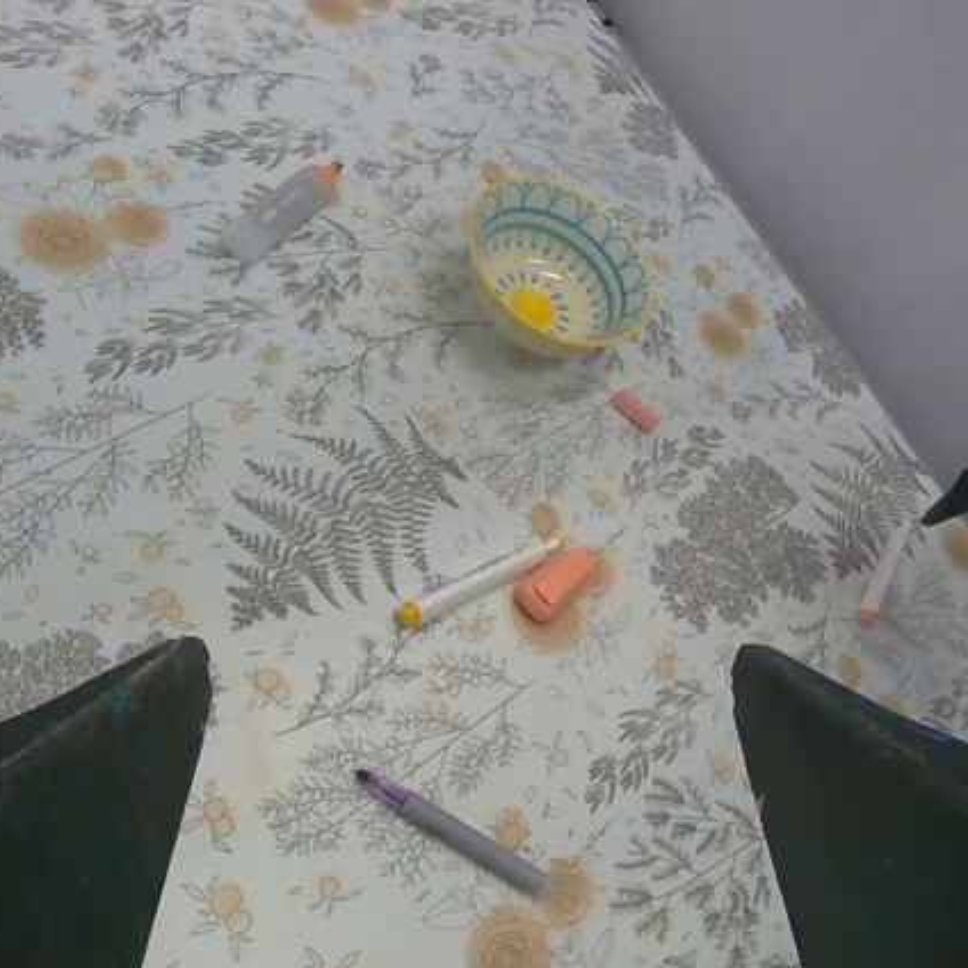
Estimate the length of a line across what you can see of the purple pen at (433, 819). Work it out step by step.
Real span ≈ 10.3 cm
Edges: (356, 772), (544, 888)
Span in pixels = √((544 − 356)² + (888 − 772)²) = 221 px
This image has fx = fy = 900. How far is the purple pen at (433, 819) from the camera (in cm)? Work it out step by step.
Distance = focal length × real span ÷ span in pixels = 900 × 10.3 ÷ 221 = 41.9 cm
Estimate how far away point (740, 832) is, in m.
0.47
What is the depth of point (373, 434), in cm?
48.2
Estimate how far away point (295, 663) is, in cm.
41.3
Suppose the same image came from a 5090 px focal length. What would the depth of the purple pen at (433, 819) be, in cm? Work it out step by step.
Distance = focal length × real span ÷ span in pixels = 5090 × 10.3 ÷ 221 = 237.2 cm
